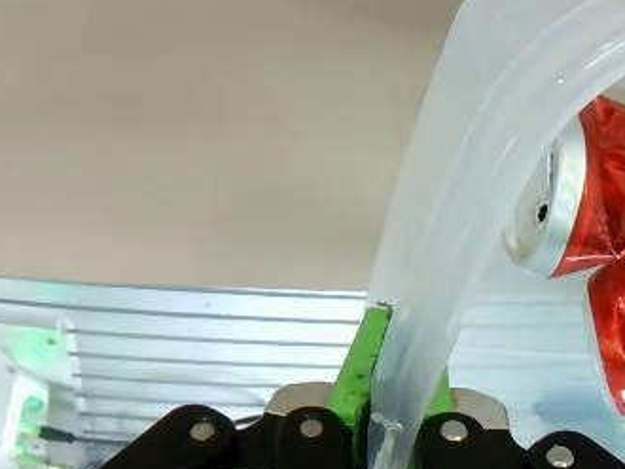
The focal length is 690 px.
Query: Guess how far the surface at (163, 120) is from the lens.
Options: 13 in | 64 in | 22 in | 38 in
Result: 13 in
Query: Guess how far the surface at (97, 348) is from the lens.
Options: 44 in | 24 in
Result: 24 in
Query: Guess how far the surface at (89, 265) is from the lens.
Options: 31 in | 15 in
Result: 15 in
Query: Guess how far the surface at (222, 235) is from the lens.
Options: 22 in | 10 in | 15 in
Result: 15 in
Query: Guess how far the surface at (180, 131) is from the lens.
Options: 13 in | 19 in
Result: 13 in
Query: Guess how far the surface at (161, 176) is from the lens.
Options: 28 in | 14 in
Result: 14 in
Query: depth from camera for the surface at (161, 388)
Options: 55 in | 26 in
Result: 26 in
